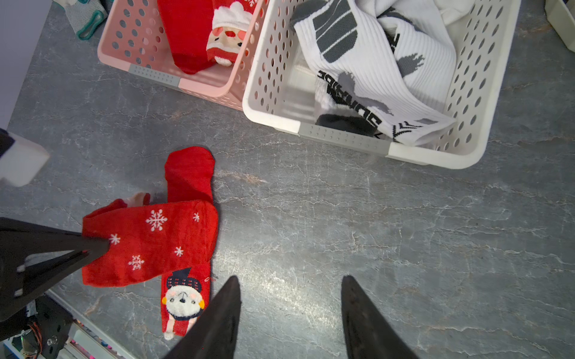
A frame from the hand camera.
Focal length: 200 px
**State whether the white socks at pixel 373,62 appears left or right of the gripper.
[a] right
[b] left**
[a] right

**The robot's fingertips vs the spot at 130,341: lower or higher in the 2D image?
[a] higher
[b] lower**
[a] higher

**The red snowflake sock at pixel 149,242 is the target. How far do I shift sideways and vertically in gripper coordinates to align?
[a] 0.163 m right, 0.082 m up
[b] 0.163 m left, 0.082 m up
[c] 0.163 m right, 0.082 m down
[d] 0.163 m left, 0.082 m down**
[d] 0.163 m left, 0.082 m down

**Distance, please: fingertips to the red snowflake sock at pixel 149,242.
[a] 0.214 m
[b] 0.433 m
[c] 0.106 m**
[a] 0.214 m

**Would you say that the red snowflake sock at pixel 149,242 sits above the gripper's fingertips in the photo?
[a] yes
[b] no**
[a] yes

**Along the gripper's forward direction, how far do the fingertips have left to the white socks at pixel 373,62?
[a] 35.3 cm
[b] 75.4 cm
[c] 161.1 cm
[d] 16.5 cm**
[d] 16.5 cm

